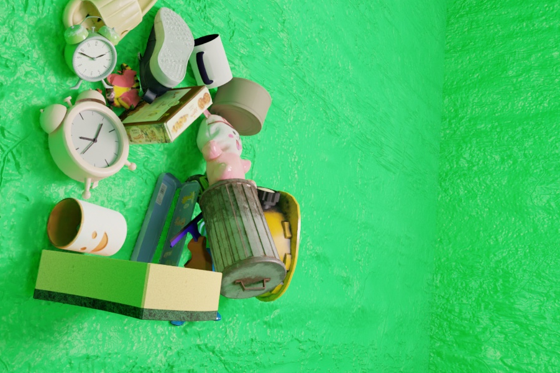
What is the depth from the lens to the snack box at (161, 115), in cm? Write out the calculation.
Opposite edges: (127, 135), (211, 97)
Actual span across the view: about 17.0 cm
Apparent span = sqrt((211 - 127)^2 + (135 - 97)^2) = 92 px
Focal length: about 570 px
Depth = focal length * actual span / apparent span = 570 * 17.0 / 92 = 105.3 cm
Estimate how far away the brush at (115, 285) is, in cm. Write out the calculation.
Opposite edges: (36, 277), (219, 301)
Actual span across the view: about 29.4 cm
Apparent span = sqrt((219 - 36)^2 + (301 - 277)^2) = 185 px
Depth = focal length * actual span / apparent span = 570 * 29.4 / 185 = 90.6 cm
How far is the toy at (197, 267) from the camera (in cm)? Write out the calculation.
Opposite edges: (204, 239), (216, 320)
Actual span across the view: about 17.3 cm
Apparent span = sqrt((216 - 204)^2 + (320 - 239)^2) = 82 px
Depth = focal length * actual span / apparent span = 570 * 17.3 / 82 = 120.3 cm
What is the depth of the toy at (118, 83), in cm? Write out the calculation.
Opposite edges: (106, 100), (136, 73)
Actual span across the view: about 7.5 cm
Apparent span = sqrt((136 - 106)^2 + (100 - 73)^2) = 40 px
Depth = focal length * actual span / apparent span = 570 * 7.5 / 40 = 106.9 cm
